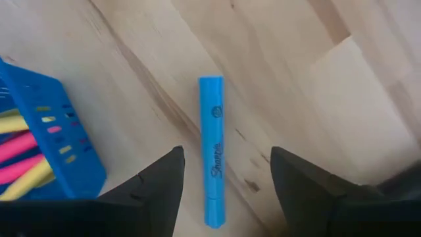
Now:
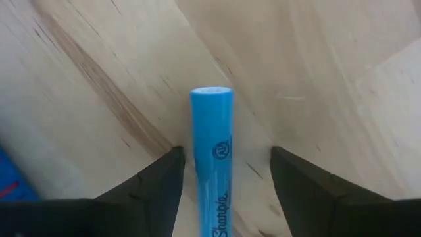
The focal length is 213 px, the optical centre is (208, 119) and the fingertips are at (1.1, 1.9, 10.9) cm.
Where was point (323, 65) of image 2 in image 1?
[280, 65]
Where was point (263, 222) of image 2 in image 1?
[246, 170]
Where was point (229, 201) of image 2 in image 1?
[222, 149]
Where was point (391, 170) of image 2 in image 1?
[331, 136]
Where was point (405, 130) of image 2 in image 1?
[336, 108]
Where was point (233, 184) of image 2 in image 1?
[225, 140]
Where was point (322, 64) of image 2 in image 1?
[279, 65]
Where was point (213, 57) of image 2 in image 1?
[213, 60]
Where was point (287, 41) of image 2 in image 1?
[257, 51]
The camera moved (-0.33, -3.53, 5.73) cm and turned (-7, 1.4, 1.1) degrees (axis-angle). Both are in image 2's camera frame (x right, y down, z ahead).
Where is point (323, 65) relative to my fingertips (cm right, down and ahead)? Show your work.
Same point in image 1: (280, 65)
Lens distortion: small
Corrected for the turn = (280, 65) rotated by (7, -1.4, -1.1) degrees = (276, 35)
Disparity in x = 276 - 323 = -47 px
Pixels from centre = 276 - 208 = 68 px
Depth = (focal length × move right - pixels from centre × move ahead) / disparity = (213 × (-0.33) - 68 × 5.73) / (-47) = (-70.29 - 389.64) / (-47) = -459.93 / (-47) = 9.8 cm
Right of the camera = (x - centre x) × depth / focal length = (323 - 208) × 9.8 / 213 = 5.3 cm
Down from the camera = (y - centre y) × depth / focal length = (65 - 119) × 9.8 / 213 = -2.5 cm
Offset = (right, down, depth) - fingertips = (5.3, -2.5, 9.8) - (1.1, 1.9, 10.9) = (4.2, -4.4, -1.1) cm
Between the fingers? no
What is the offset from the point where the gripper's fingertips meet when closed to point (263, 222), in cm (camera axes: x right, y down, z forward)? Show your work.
Same point in image 1: (246, 170)
Lens distortion: small
Corrected for the turn = (246, 170) rotated by (7, -1.4, -1.1) degrees = (241, 142)
Disparity in y = 142 - 222 = -80 px
Pixels from centre = 142 - 119 = 23 px
Depth = (focal length × move down - pixels from centre × move ahead) / disparity = (213 × (-3.53) - 23 × 5.73) / (-80) = (-751.89 - 131.79) / (-80) = -883.68 / (-80) = 11.0 cm
Right of the camera = (x - centre x) × depth / focal length = (263 - 208) × 11.0 / 213 = 2.8 cm
Down from the camera = (y - centre y) × depth / focal length = (222 - 119) × 11.0 / 213 = 5.3 cm
Offset = (right, down, depth) - fingertips = (2.8, 5.3, 11.0) - (1.1, 1.9, 10.9) = (1.7, 3.4, 0.1) cm
Between the fingers? no
